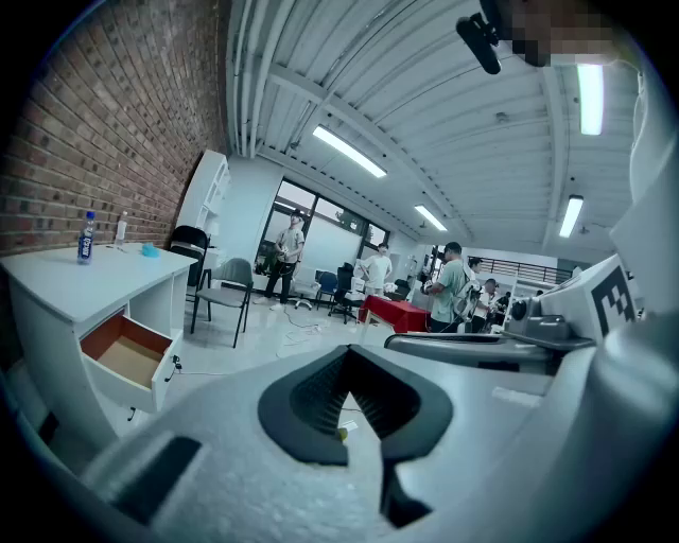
Compute the depth difference, the surface at (295, 173) minus the surface at (261, 303). I need it in m. Roughly is fine. Just the number.
0.5
Can you tell if the surface at (346, 274) is more than 7 metres away from the camera? (Y/N)
N
Work out how far the surface at (346, 274) is from the surface at (295, 173). I need it in m. Roughly is fine. Just the number.
2.4
How far does the surface at (210, 235) lie from the point of view of this shot in m? Roughly is fine. Just the number.
1.8
does the surface at (382, 216) exceed 2 metres in distance from the camera
(Y/N)
Y
how far away is the surface at (430, 242) from the surface at (302, 175)
I need it in m. Roughly is fine. Just the number.
4.0
depth of the surface at (430, 242)
I need it in m. Roughly is fine. Just the number.
4.5
